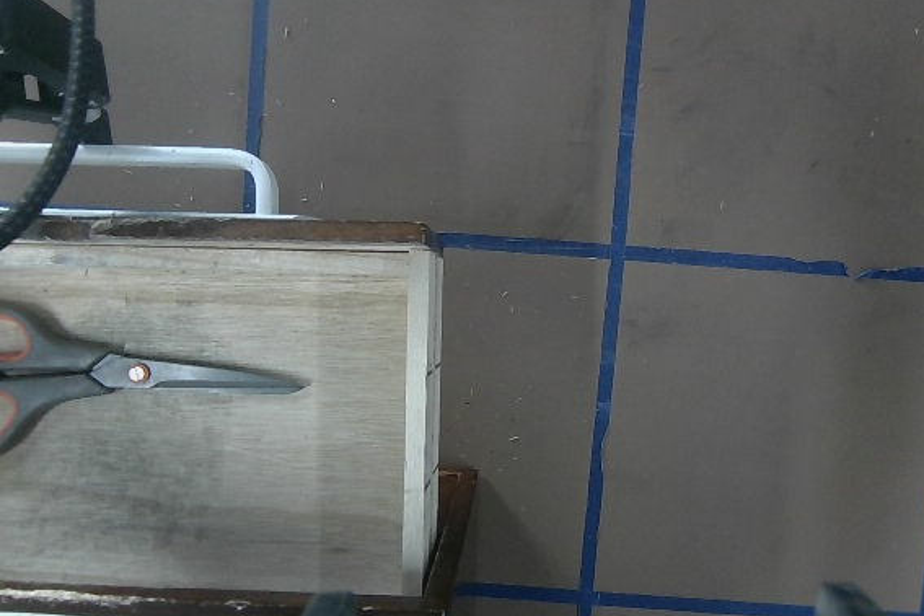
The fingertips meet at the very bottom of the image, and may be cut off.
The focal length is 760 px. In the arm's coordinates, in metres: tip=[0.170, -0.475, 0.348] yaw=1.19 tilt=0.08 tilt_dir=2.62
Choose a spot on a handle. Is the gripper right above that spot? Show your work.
Handle: at (26, 396)
Where the gripper would land: (542, 406)
Gap right in the image ≈ -0.234 m
Gap up in the image ≈ 0.029 m
Image right, in the arm's axes = (cos(yaw), sin(yaw)) = (cos(1.19), sin(1.19)) = (0.372, 0.928)
Image up, in the arm's axes = (-sin(yaw), cos(yaw)) = (-0.928, 0.372)
Move = gap right × image right + gap up × image up = -0.234 × (0.372, 0.928) + 0.029 × (-0.928, 0.372) = (-0.114, -0.206) m
Goal = tip + move = (0.170, -0.475) + (-0.114, -0.206) = (0.056, -0.681) m
Distance to move = √((-0.114)² + (-0.206)²) = 0.235 m
Lined up (within 0.02 m)? 0.235 ≥ 0.02, so no
